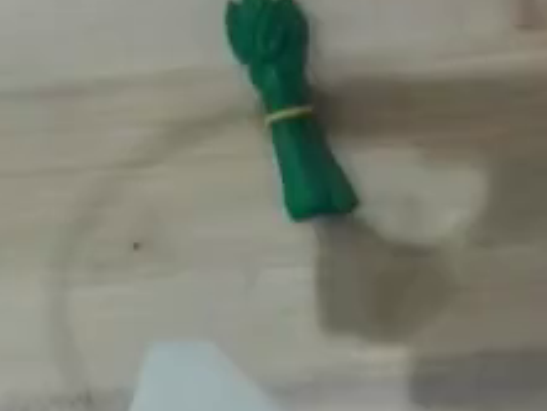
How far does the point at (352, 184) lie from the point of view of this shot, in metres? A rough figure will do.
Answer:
Approximately 0.39 metres.
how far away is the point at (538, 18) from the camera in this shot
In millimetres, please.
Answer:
I'd say 377 millimetres.
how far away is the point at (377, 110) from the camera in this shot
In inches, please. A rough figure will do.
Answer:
About 15 inches.
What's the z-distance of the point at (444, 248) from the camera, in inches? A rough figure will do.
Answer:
Maybe 15 inches.
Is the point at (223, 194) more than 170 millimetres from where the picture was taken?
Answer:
Yes
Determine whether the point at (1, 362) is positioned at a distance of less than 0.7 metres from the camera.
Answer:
Yes
